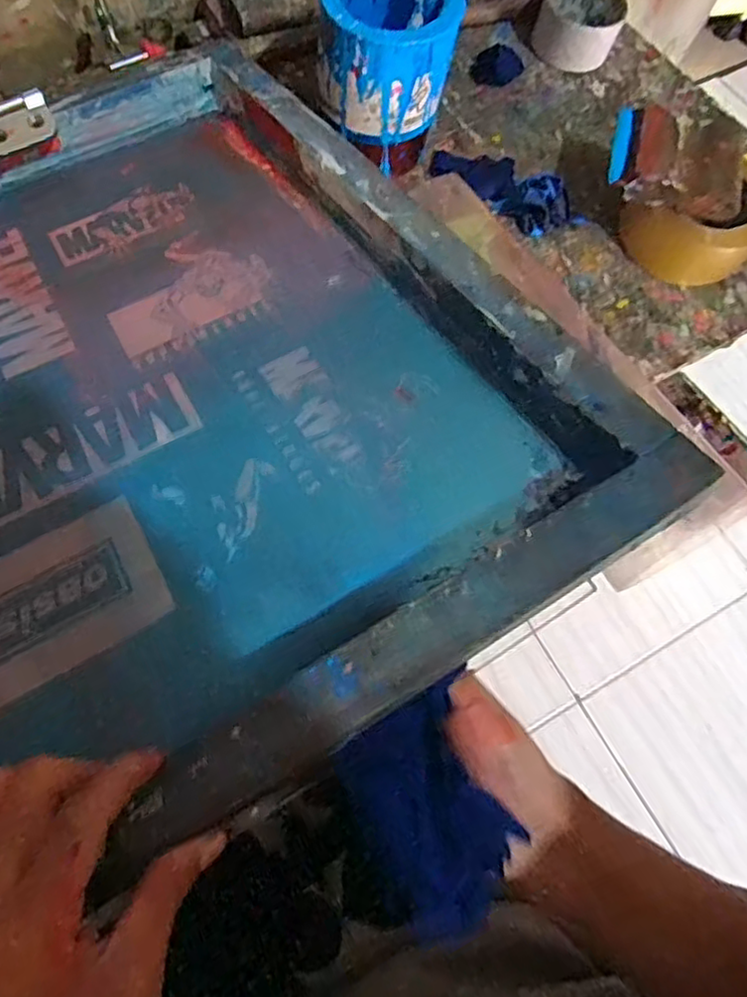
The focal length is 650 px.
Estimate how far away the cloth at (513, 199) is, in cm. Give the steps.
Endpoints: (428, 170), (580, 220)
Actual span ≈ 14.3 cm
Span in pixels = √((580 - 428)² + (220 - 170)²) = 160 px
Distance from the camera = focal length · actual span / span in pixels = 650 · 14.3 / 160 = 58.1 cm
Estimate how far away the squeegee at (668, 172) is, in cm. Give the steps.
Endpoints: (607, 166), (742, 166)
Actual span ≈ 11.1 cm
Span in pixels = 742 - 607 = 135 px
Distance from the camera = focal length · actual span / span in pixels = 650 · 11.1 / 135 = 53.4 cm
